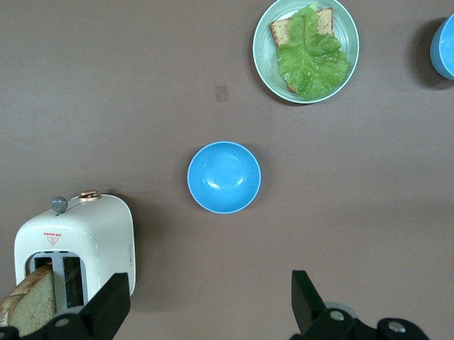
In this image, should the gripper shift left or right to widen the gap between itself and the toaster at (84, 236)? right
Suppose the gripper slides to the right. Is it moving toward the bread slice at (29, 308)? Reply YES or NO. NO
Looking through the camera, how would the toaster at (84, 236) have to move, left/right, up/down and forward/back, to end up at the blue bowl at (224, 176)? right by 20.8 centimetres; up by 8.8 centimetres; forward by 13.9 centimetres
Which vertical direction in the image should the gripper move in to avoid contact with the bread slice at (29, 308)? up
